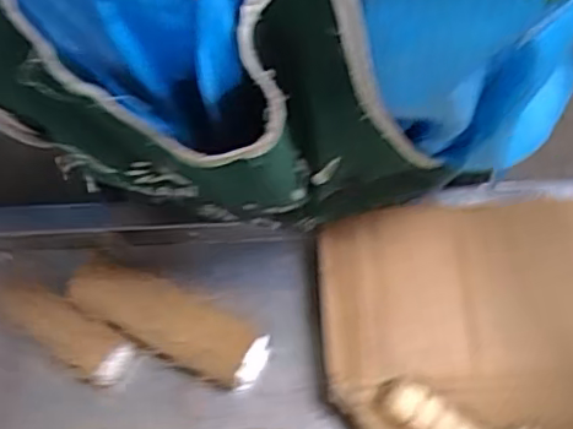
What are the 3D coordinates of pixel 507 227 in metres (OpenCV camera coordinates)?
(0.161, 0.009, 0.517)

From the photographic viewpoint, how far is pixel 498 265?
0.51 metres

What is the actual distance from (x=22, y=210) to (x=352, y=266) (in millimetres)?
247

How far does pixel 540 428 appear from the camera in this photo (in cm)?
48.4

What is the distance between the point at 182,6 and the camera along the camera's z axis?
0.826ft

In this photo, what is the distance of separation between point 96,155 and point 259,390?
24.4 centimetres

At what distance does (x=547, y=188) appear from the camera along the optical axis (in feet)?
1.79

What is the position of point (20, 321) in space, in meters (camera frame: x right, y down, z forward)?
(-0.189, 0.076, 0.516)

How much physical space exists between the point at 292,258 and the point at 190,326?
10.3 centimetres

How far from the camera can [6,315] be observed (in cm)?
52.4

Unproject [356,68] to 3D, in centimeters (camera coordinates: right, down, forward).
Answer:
(2.7, -5.6, 27.3)

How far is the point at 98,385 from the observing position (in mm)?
504

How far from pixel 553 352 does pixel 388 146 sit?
0.24 meters

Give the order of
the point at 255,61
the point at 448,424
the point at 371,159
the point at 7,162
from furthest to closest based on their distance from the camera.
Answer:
the point at 7,162 > the point at 448,424 > the point at 371,159 > the point at 255,61

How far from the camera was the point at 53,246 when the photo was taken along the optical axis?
22.00 inches

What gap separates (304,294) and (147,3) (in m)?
0.33

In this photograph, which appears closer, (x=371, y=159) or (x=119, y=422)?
(x=371, y=159)

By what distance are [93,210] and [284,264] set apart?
0.489 feet

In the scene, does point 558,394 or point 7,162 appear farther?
point 7,162

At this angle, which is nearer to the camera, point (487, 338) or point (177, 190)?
point (177, 190)

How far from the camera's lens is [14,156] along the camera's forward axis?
1438 millimetres

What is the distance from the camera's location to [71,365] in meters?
0.51

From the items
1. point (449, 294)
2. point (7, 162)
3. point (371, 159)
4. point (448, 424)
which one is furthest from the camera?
point (7, 162)
